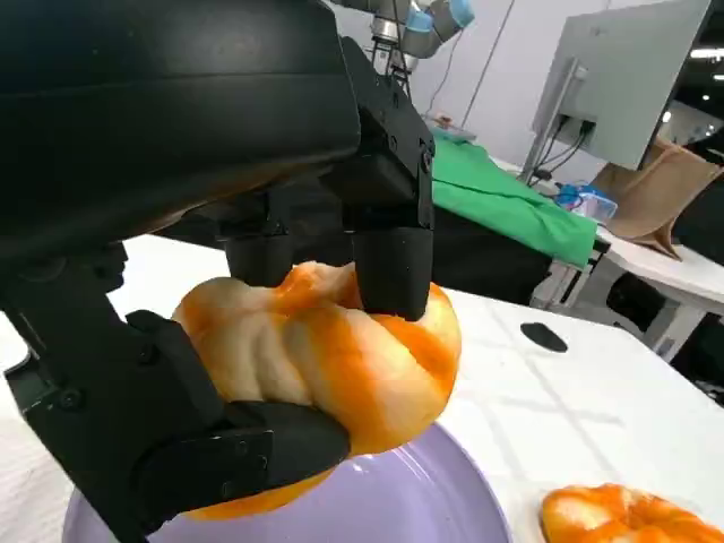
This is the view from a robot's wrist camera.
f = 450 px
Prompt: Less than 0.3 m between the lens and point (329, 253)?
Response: no

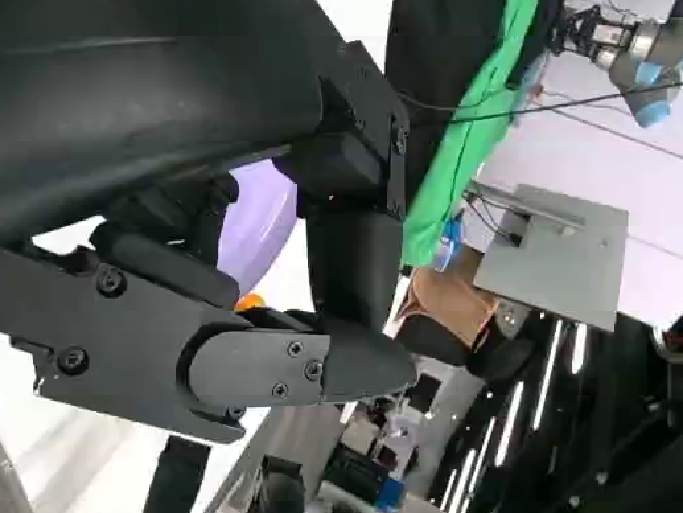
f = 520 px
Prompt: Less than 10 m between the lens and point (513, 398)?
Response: yes

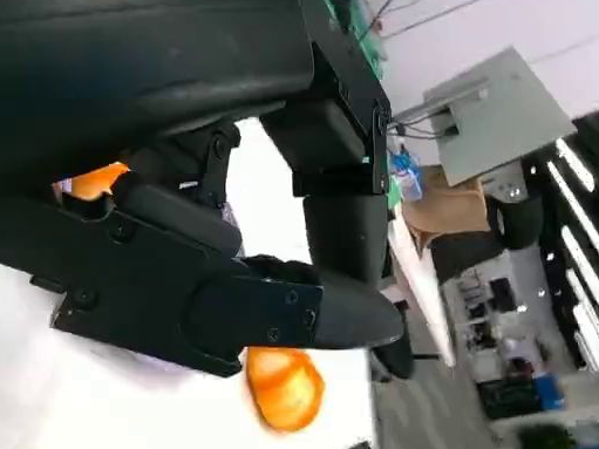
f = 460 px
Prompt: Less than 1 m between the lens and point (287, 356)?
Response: yes

